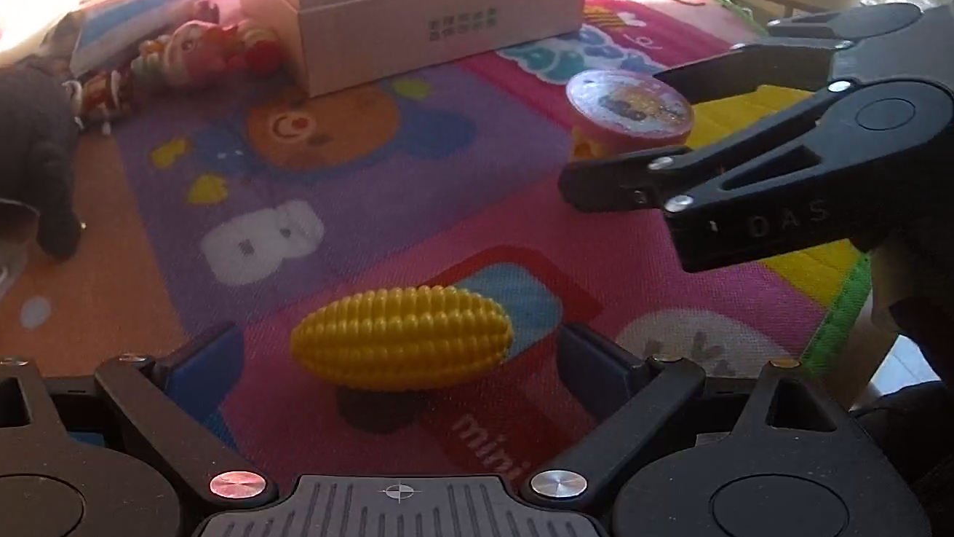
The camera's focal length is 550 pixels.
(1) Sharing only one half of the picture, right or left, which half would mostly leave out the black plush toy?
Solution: right
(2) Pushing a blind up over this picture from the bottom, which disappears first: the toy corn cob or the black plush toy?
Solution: the toy corn cob
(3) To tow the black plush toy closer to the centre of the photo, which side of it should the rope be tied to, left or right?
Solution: right
